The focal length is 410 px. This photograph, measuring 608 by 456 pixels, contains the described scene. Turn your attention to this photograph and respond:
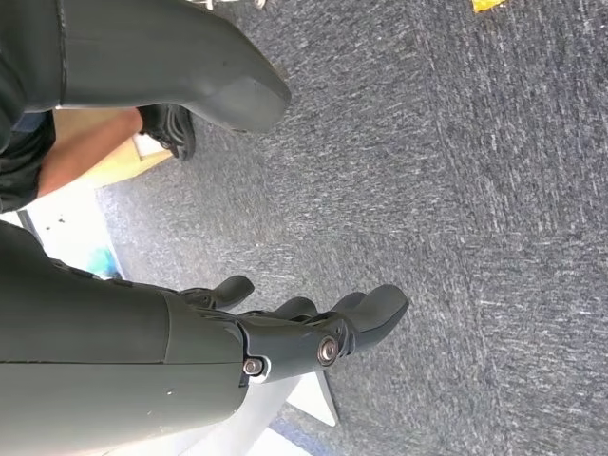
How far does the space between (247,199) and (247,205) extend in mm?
19

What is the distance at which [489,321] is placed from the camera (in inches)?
27.60

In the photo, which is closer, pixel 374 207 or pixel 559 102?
pixel 559 102

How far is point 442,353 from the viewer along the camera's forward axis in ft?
2.660

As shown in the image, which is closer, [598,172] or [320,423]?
[598,172]

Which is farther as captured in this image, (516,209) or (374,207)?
(374,207)

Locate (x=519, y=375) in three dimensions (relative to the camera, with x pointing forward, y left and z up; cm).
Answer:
(69.7, -36.4, -25.1)

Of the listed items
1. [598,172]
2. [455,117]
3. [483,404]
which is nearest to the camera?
[598,172]

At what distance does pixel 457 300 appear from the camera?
0.738 metres

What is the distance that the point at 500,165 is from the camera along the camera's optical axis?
59.5cm

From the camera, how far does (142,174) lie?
5.845 feet

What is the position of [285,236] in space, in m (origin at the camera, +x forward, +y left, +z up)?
(1.090, 0.050, -0.022)

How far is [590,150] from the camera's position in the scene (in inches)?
19.92

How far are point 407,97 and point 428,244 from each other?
259mm

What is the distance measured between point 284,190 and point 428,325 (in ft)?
1.506

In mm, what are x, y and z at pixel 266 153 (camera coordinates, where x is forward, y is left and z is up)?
(1022, 94, 186)

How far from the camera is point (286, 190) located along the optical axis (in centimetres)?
101.3

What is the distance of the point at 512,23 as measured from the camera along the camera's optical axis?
51.8cm

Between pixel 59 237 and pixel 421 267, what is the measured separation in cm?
295.8

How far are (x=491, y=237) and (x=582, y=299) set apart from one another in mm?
145

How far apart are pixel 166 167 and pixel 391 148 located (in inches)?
41.74

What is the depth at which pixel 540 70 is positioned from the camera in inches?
20.25

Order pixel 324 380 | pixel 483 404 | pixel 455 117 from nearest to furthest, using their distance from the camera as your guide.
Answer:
1. pixel 455 117
2. pixel 483 404
3. pixel 324 380
